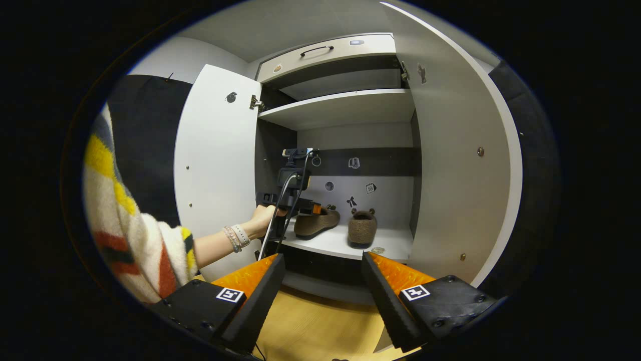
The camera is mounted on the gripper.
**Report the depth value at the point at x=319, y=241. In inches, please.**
approx. 17.7 inches

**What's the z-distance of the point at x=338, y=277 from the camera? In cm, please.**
approx. 46.4 centimetres

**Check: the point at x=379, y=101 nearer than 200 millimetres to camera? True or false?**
false

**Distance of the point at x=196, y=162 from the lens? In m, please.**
approx. 0.297 metres

